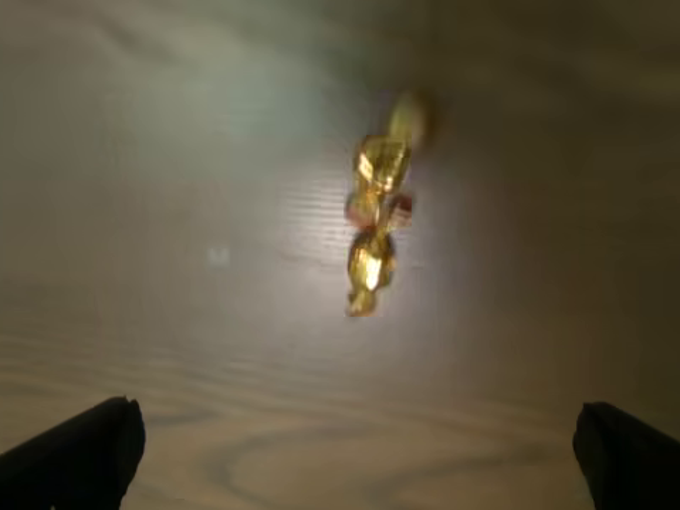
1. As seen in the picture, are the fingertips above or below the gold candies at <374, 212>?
below
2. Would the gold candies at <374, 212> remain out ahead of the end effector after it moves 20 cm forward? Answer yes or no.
no
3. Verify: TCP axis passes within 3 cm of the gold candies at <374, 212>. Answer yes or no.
yes
